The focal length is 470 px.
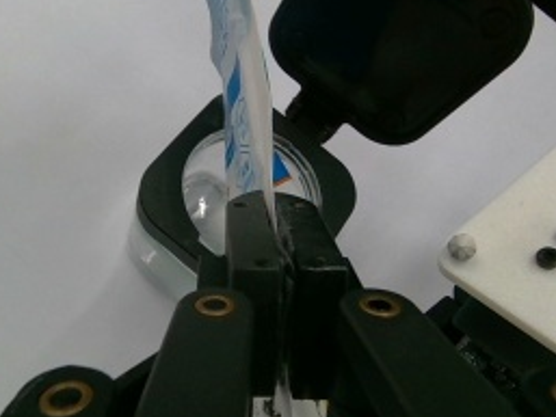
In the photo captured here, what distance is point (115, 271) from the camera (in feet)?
0.760

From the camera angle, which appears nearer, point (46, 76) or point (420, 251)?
point (46, 76)

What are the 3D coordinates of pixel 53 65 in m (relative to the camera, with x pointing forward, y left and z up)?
(0.257, 0.129, 0.082)

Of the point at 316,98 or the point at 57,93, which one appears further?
the point at 57,93

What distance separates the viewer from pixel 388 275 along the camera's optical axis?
0.288 meters

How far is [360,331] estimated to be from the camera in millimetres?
70

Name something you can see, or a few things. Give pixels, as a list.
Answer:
- small clear jar (195, 197)

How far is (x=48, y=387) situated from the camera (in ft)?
0.186

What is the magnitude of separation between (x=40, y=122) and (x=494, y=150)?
0.302 meters

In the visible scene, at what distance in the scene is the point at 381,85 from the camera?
0.594 ft

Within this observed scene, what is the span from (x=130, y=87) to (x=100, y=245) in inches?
3.83

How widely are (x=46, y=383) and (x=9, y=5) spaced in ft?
0.911

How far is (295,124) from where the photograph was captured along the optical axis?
0.664 ft

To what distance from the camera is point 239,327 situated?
6.9 centimetres

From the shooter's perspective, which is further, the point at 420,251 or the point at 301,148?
the point at 420,251

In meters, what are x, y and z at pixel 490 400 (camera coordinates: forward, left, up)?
(0.057, -0.025, -0.023)

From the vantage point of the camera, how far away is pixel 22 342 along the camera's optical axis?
205 mm

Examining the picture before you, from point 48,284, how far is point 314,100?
152mm
